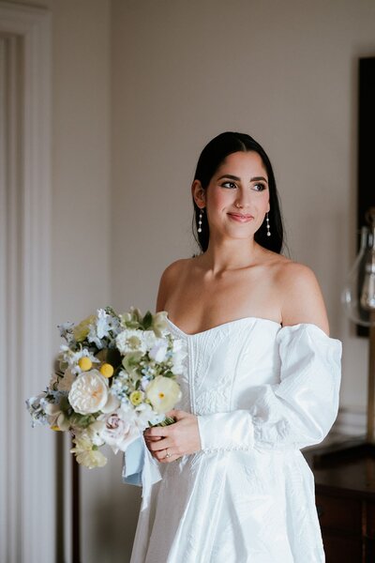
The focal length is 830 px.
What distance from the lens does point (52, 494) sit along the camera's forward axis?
3605mm

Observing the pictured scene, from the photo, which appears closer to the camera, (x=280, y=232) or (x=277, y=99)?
(x=280, y=232)

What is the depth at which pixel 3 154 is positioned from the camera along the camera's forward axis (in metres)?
3.47

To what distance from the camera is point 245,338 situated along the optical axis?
6.41 ft

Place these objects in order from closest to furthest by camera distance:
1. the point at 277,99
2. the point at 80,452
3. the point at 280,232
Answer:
the point at 80,452, the point at 280,232, the point at 277,99

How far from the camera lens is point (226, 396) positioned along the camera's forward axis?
1957mm

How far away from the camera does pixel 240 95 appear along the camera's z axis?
3418 mm

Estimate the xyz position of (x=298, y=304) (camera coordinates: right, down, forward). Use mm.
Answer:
(261, 54, 1946)

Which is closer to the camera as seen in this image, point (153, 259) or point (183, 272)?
point (183, 272)

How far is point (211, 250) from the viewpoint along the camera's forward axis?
7.08 feet

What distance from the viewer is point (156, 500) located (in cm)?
220

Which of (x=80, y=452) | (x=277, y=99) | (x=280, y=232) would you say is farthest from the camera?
(x=277, y=99)

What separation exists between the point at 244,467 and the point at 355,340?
1372 mm

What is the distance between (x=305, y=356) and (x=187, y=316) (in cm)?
34

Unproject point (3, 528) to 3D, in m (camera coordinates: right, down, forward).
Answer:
(-0.78, 1.05, 3.53)

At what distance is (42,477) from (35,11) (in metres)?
1.95

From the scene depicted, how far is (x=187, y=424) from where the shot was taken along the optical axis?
73.8 inches

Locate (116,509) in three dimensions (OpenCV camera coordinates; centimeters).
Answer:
(-33, 105, 384)

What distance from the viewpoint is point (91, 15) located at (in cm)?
369

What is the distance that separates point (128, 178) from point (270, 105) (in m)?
0.77

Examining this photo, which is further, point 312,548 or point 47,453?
point 47,453

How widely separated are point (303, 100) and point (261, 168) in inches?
51.3

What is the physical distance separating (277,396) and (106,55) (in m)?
2.36
